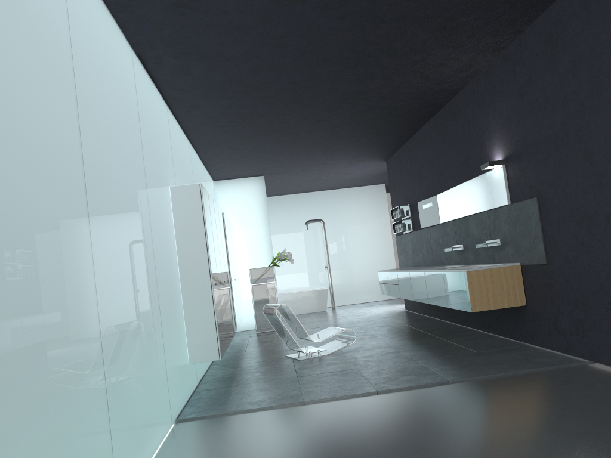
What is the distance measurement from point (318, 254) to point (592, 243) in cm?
1197

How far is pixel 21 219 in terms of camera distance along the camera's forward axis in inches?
96.8

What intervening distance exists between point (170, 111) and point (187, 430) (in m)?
4.44

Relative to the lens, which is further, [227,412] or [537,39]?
[537,39]

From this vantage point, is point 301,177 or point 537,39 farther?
point 301,177

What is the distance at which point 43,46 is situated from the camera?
2988 mm

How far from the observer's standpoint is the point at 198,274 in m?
6.58

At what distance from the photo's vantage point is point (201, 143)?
9437mm

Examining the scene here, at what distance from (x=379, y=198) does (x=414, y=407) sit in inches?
509

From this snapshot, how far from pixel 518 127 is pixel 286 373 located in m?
4.31

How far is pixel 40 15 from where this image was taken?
3.00 meters

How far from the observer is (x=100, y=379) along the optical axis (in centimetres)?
327

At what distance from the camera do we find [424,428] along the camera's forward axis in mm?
4199

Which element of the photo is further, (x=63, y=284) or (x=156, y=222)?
(x=156, y=222)

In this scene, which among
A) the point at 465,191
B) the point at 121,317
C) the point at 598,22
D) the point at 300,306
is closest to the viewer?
the point at 121,317

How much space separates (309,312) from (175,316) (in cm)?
996

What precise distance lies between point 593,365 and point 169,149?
5.61 meters

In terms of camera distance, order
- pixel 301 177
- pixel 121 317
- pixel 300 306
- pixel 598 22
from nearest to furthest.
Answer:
pixel 121 317
pixel 598 22
pixel 301 177
pixel 300 306

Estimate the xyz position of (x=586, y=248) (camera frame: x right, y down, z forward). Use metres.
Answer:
(2.90, 0.09, 5.47)

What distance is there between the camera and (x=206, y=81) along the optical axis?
21.5ft

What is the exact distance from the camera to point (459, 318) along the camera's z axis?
9.45 m

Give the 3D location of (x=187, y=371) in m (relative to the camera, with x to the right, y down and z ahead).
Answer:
(-1.41, 1.56, 6.30)

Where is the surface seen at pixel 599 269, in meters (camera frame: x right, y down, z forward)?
(2.94, 0.29, 5.28)
